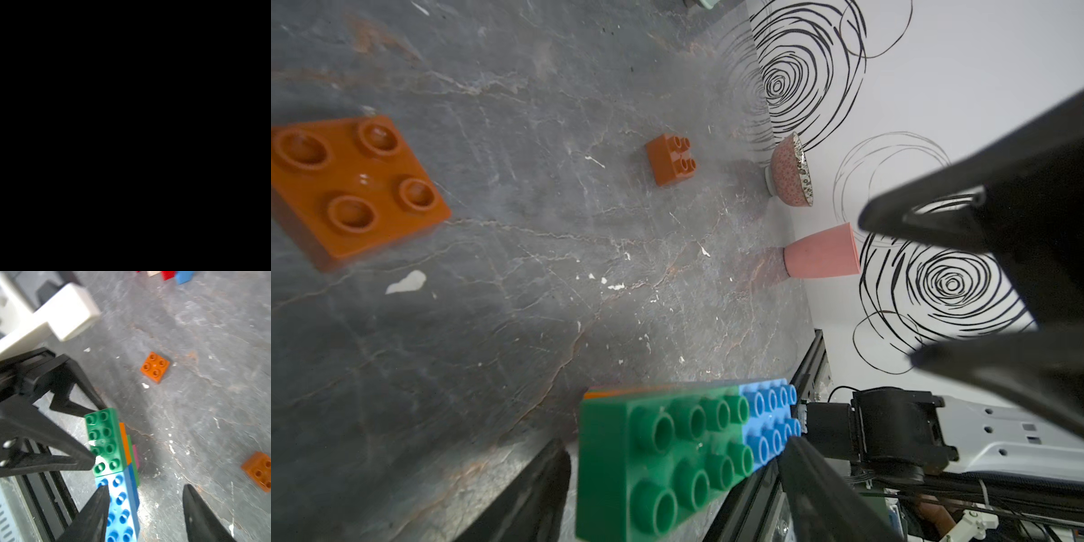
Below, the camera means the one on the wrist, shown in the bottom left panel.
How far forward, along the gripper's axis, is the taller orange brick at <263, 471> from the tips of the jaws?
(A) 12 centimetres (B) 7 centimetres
B
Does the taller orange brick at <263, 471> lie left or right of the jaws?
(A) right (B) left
A
